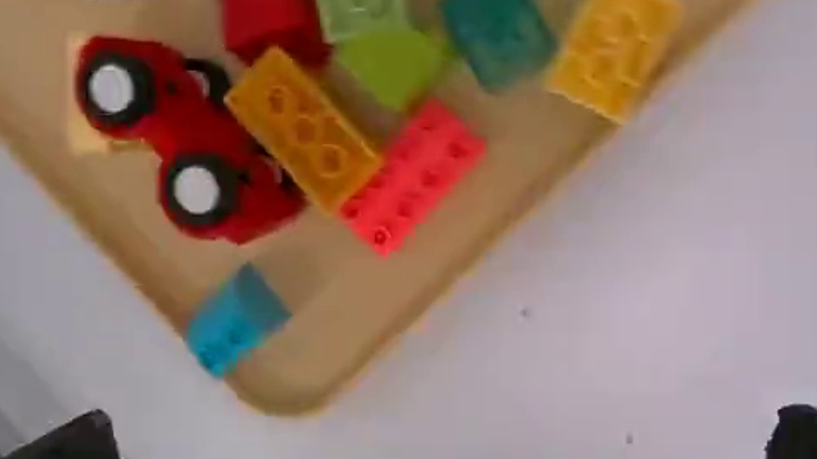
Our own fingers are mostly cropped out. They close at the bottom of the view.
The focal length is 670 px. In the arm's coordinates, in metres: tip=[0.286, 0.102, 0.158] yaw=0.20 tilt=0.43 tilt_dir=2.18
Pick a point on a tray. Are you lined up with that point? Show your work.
Tray: pixel (138, 205)
Spot straight below the gripper: (530, 255)
Offset right in the picture ≈ -0.182 m
Offset up in the picture ≈ 0.020 m
Picture right, in the arm's axes = (cos(yaw), sin(yaw)) = (cos(0.20), sin(0.20)) = (0.980, 0.199)
Picture up, in the arm's axes = (-sin(yaw), cos(yaw)) = (-0.199, 0.980)
Move = offset right × picture right + offset up × picture up = -0.182 × (0.980, 0.199) + 0.020 × (-0.199, 0.980) = (-0.182, -0.017) m
New position = tip + move = (0.286, 0.102) + (-0.182, -0.017) = (0.104, 0.085) m
Distance to move = √((-0.182)² + (-0.017)²) = 0.183 m
Lined up (within 0.02 m)? 0.183 ≥ 0.02, so no
